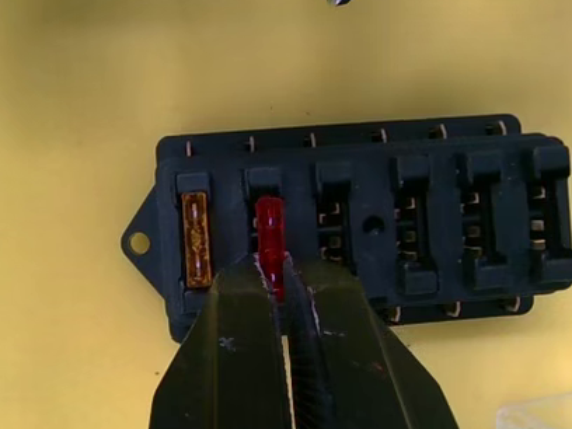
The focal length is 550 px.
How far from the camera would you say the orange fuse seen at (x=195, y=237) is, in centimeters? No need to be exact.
approx. 11 centimeters
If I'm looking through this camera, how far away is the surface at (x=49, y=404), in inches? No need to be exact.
approx. 5 inches
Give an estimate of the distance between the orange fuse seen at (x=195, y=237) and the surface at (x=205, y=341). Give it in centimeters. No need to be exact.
approx. 5 centimeters
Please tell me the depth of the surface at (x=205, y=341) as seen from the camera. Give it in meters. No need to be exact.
approx. 0.07 meters
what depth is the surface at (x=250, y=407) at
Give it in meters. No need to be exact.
approx. 0.06 meters
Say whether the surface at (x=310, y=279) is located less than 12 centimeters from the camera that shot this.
yes
